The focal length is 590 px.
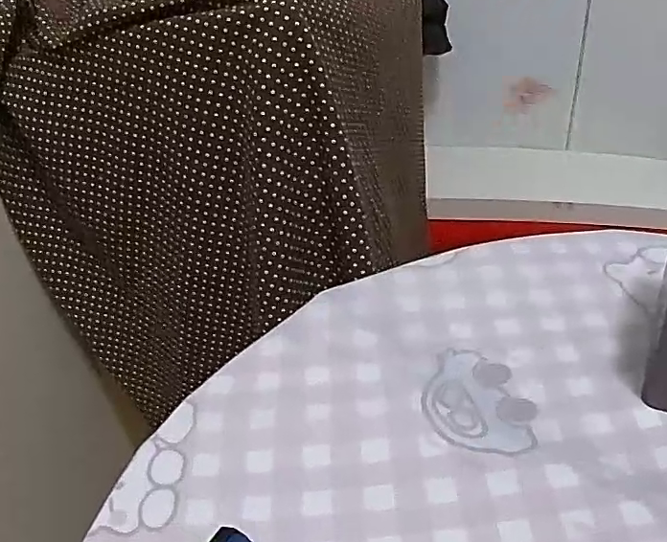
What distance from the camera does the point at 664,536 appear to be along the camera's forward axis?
174 millimetres

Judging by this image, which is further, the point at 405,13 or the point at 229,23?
the point at 405,13

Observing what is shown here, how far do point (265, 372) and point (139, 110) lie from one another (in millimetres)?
466

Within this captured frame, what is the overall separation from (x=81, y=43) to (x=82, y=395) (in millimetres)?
546

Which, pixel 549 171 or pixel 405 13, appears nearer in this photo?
pixel 405 13

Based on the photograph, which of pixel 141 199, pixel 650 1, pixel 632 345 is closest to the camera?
pixel 632 345

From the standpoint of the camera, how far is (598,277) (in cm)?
31.6

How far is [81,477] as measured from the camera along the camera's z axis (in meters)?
0.863

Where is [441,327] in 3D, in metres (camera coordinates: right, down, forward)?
(0.055, 0.028, 0.295)

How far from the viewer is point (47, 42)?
618mm

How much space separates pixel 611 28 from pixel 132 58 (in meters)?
1.027

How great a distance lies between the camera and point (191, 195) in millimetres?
669

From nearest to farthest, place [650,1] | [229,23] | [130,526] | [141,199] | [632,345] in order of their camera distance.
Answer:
1. [130,526]
2. [632,345]
3. [229,23]
4. [141,199]
5. [650,1]

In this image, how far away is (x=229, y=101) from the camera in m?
0.598

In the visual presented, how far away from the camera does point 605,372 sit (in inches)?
9.92

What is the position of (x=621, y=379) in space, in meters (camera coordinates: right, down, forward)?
(0.134, 0.049, 0.248)

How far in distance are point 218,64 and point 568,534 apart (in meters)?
0.550

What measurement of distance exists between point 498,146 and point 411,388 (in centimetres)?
119.3

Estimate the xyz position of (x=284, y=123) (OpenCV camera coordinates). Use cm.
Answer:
(-5.5, -15.1, 59.0)

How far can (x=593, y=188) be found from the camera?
43.89 inches

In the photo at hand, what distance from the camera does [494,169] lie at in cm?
122.8

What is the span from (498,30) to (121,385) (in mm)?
1037
